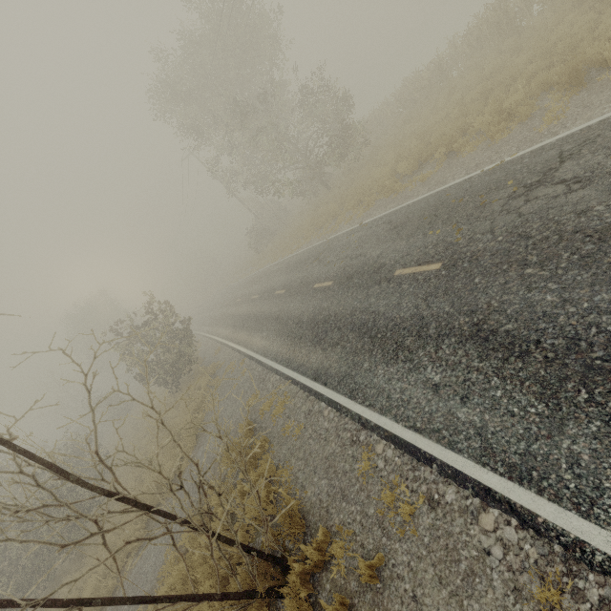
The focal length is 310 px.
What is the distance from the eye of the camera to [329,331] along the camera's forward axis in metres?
9.13

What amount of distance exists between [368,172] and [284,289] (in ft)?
30.4

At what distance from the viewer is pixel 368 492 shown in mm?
5008

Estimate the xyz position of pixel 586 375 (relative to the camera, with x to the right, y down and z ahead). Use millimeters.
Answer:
(3210, 801, 3488)

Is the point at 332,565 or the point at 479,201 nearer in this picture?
the point at 332,565

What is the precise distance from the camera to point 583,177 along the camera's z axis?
17.5 feet

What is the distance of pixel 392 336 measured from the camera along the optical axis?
666 cm

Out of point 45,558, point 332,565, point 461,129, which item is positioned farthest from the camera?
point 45,558

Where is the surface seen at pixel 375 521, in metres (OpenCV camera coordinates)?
(1.05, 3.25, 4.59)

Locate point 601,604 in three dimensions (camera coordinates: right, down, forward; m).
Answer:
(2.50, 2.52, 2.58)

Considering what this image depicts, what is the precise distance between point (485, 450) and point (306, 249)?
15744mm

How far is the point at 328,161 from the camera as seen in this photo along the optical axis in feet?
67.9

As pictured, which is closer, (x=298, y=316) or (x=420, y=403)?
(x=420, y=403)

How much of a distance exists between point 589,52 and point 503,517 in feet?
34.7

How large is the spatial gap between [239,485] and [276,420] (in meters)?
1.86

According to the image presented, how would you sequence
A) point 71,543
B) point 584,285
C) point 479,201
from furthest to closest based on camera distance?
point 479,201 → point 584,285 → point 71,543

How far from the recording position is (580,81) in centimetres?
751

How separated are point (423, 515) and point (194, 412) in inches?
556

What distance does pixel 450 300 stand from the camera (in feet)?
19.5

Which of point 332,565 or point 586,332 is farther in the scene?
point 332,565

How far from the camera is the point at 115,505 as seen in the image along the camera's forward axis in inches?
608

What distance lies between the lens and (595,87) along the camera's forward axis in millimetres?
7133

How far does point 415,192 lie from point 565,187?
6.37 metres
